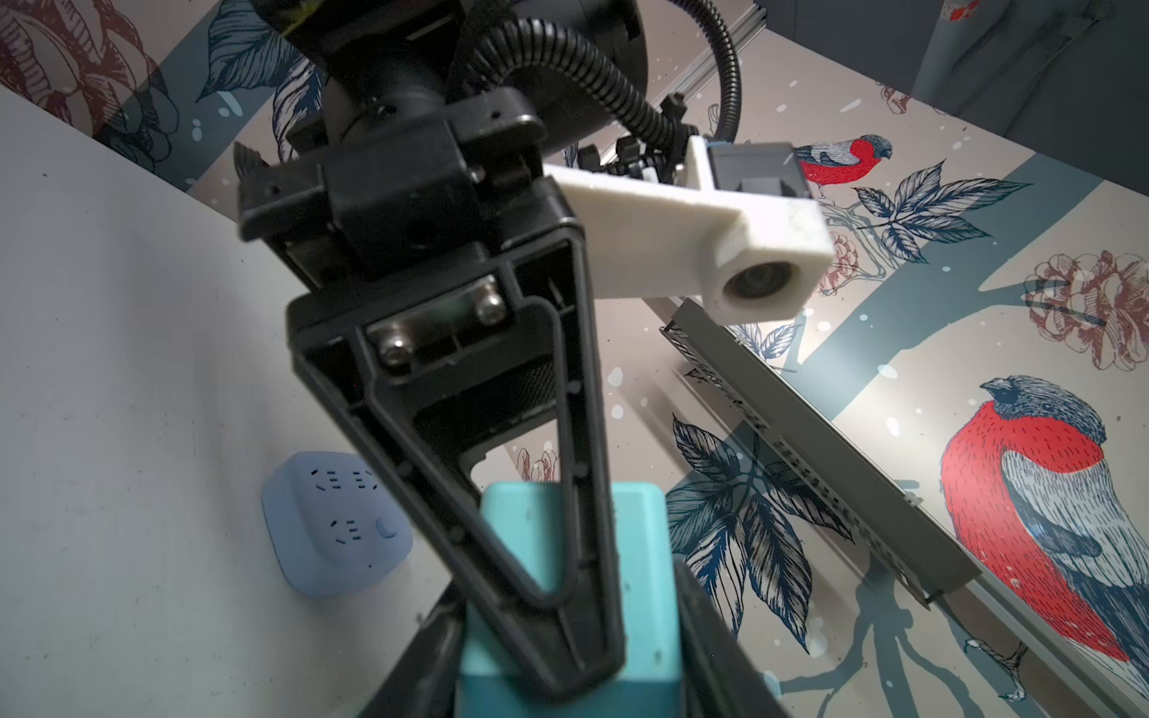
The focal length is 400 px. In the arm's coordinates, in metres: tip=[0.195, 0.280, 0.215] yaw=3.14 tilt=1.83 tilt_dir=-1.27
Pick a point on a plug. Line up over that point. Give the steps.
Plug: at (641, 560)
Spot straight below the gripper: below the image
Offset right in the image ≈ -0.002 m
Offset up in the image ≈ -0.016 m (measured in the arm's xy plane; from this camera angle, the point appears above the landing spot)
Image right, in the arm's axes = (cos(yaw), sin(yaw)) = (cos(3.14), sin(3.14)) = (-1.000, 0.002)
Image up, in the arm's axes = (-sin(yaw), cos(yaw)) = (-0.002, -1.000)
Move = offset right × image right + offset up × image up = -0.002 × (-1.000, 0.002) + (-0.016) × (-0.002, -1.000) = (0.002, 0.016) m
Goal = tip + move = (0.195, 0.280) + (0.002, 0.016) = (0.197, 0.296) m
Length of the move = √(0.002² + 0.016²) = 0.016 m
Lined up to begin with (within 0.02 m)? 0.016 < 0.02, so yes
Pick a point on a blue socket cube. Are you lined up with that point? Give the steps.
Blue socket cube: at (336, 522)
Spot straight below the gripper: below the image
Offset right in the image ≈ -0.051 m
Offset up in the image ≈ 0.192 m
Image right, in the arm's axes = (cos(yaw), sin(yaw)) = (cos(3.14), sin(3.14)) = (-1.000, 0.002)
Image up, in the arm's axes = (-sin(yaw), cos(yaw)) = (-0.002, -1.000)
Move = offset right × image right + offset up × image up = -0.051 × (-1.000, 0.002) + 0.192 × (-0.002, -1.000) = (0.051, -0.192) m
Goal = tip + move = (0.195, 0.280) + (0.051, -0.192) = (0.246, 0.088) m
Length of the move = √(0.051² + (-0.192)²) = 0.199 m
Lined up (within 0.02 m)? 0.199 ≥ 0.02, so no
